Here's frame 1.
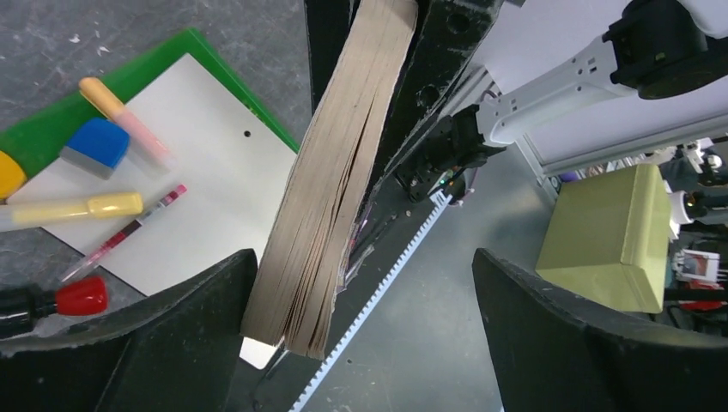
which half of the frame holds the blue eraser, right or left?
left

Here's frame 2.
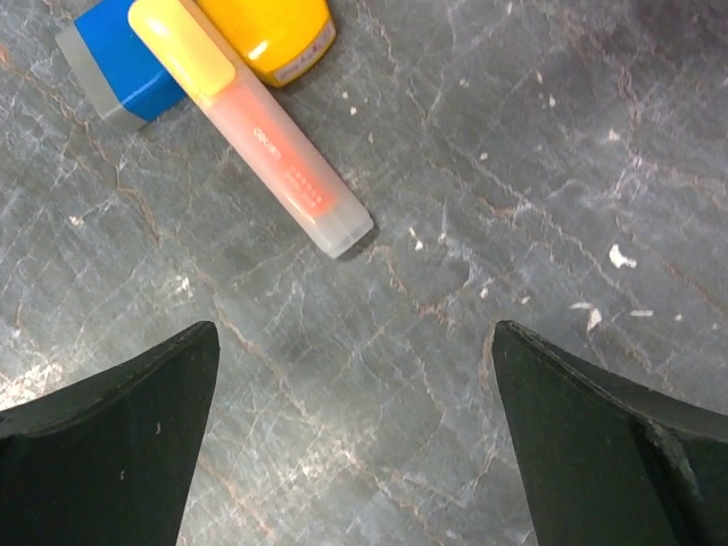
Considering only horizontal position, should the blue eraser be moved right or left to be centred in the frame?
right

